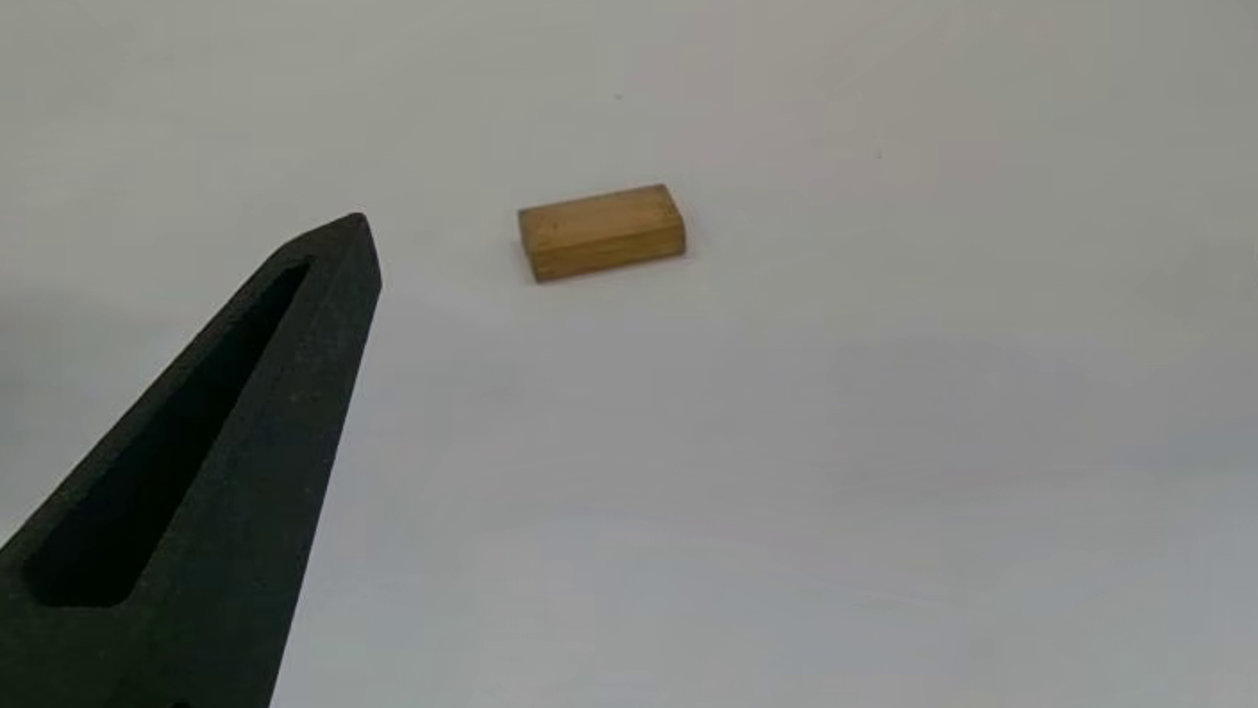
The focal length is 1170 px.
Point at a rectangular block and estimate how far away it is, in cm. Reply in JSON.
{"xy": [603, 231], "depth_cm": 44.6}
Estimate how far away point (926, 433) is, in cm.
39.2
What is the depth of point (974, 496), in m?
0.373
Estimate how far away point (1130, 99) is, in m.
0.549
